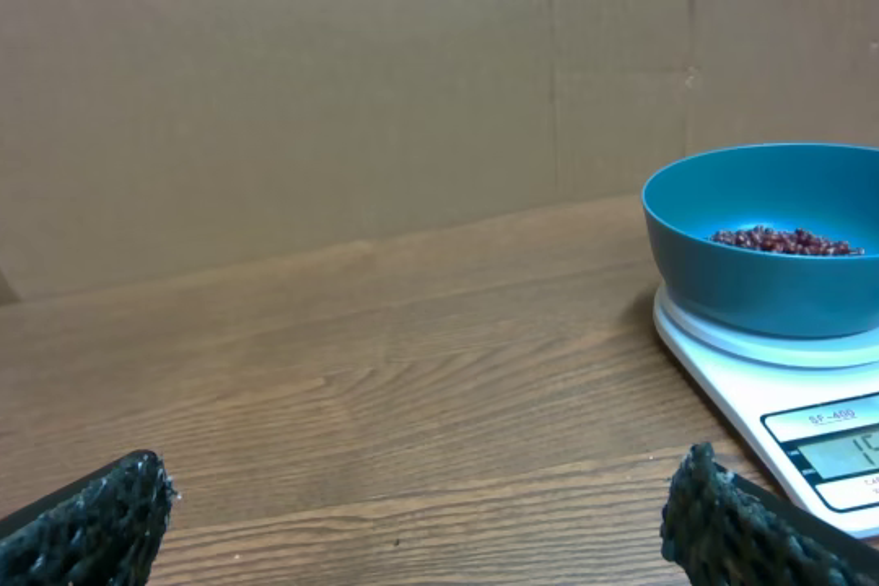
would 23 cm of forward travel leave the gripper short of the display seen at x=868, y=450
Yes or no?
no
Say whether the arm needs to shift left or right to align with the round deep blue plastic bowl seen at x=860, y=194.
right
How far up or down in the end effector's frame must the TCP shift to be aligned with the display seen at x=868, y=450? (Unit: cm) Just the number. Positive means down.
10.5
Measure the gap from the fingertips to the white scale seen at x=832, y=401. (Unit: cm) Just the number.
27.8
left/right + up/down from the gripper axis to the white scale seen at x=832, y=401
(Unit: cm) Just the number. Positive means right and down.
[21.2, 9.8]
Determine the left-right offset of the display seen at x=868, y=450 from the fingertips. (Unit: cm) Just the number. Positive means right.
21.2
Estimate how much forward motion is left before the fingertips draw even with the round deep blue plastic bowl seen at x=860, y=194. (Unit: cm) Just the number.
26.8
